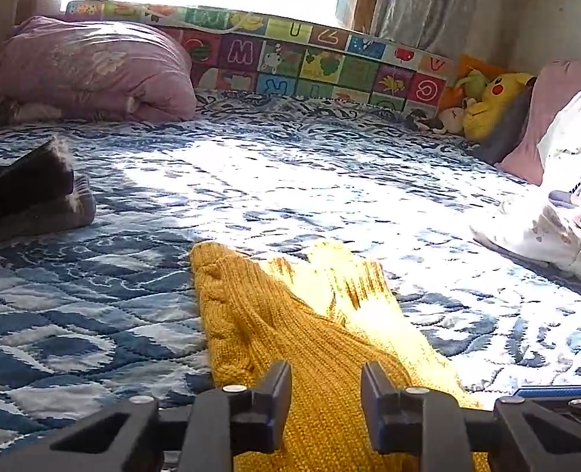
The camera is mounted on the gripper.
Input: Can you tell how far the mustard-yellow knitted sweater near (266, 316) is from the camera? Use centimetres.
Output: 28.9 centimetres
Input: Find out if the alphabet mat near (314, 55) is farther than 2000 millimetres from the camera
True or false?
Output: false
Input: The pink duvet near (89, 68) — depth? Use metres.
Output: 1.037 metres
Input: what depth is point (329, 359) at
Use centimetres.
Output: 24.6 centimetres
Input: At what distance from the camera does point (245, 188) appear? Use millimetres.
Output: 686 millimetres
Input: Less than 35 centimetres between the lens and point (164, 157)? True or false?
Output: false
